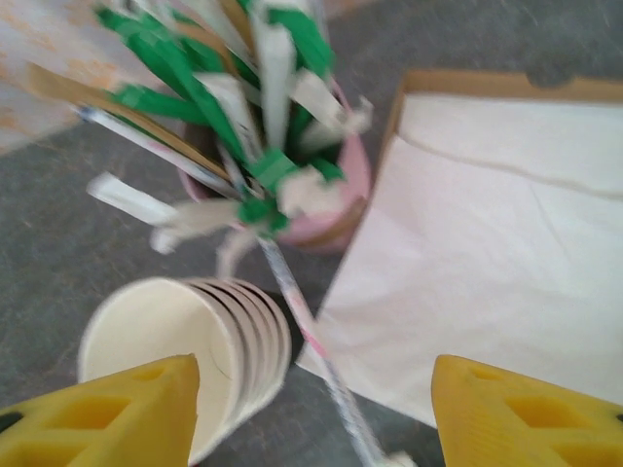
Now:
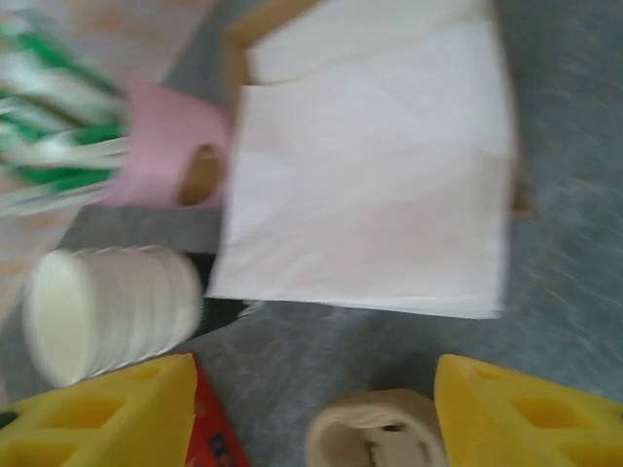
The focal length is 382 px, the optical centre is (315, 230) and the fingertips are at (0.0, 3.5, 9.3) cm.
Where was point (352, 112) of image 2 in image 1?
[505, 227]
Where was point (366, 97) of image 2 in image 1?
[524, 221]
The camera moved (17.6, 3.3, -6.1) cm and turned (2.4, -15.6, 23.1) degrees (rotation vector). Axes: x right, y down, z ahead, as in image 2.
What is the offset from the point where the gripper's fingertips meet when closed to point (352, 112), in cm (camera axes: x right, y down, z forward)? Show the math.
Same point in image 1: (505, 227)
Lens distortion: small
Without the rotation = (505, 227) rotated by (-2.4, 15.6, -23.1) degrees = (637, 131)
Parallax in x = 637 - 352 = 285 px
Pixels from centre = 637 - 315 = 322 px
Depth = (focal length * move right - pixels from centre * move ahead) / parallax = (382 * 17.6 - 322 * (-6.1)) / 285 = (6723.2 - (-1964.2)) / 285 = 8687.4 / 285 = 30.5 cm
Right of the camera = (x - centre x) * depth / focal length = (352 - 315) * 30.5 / 382 = 3.0 cm
Down from the camera = (y - centre y) * depth / focal length = (112 - 230) * 30.5 / 382 = -9.4 cm
From the fingertips = (right, down, depth) - fingertips = (3.0, -9.4, 30.5) - (0.0, 3.5, 9.3) = (3.0, -12.9, 21.2) cm
Between the fingers? no
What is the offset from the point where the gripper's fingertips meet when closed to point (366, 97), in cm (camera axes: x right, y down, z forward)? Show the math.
Same point in image 1: (524, 221)
Lens distortion: small
Without the rotation = (524, 221) rotated by (-2.4, 15.6, -23.1) degrees = (659, 114)
Parallax in x = 659 - 366 = 293 px
Pixels from centre = 659 - 315 = 344 px
Depth = (focal length * move right - pixels from centre * move ahead) / parallax = (382 * 17.6 - 344 * (-6.1)) / 293 = (6723.2 - (-2098.4)) / 293 = 8821.6 / 293 = 30.1 cm
Right of the camera = (x - centre x) * depth / focal length = (366 - 315) * 30.1 / 382 = 4.0 cm
Down from the camera = (y - centre y) * depth / focal length = (97 - 230) * 30.1 / 382 = -10.5 cm
From the fingertips = (right, down, depth) - fingertips = (4.0, -10.5, 30.1) - (0.0, 3.5, 9.3) = (4.0, -14.0, 20.8) cm
Between the fingers? no
